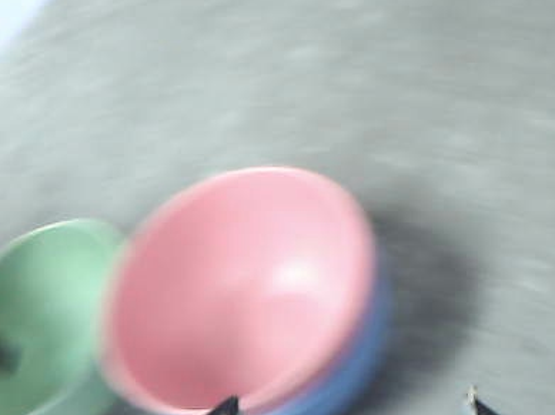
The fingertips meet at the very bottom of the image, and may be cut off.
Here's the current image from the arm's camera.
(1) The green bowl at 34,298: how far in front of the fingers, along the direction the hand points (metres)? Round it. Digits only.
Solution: 0.34
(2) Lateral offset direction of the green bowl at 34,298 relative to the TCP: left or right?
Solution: left
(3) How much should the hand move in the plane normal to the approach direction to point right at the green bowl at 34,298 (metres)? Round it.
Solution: left: 0.24 and down: 0.11
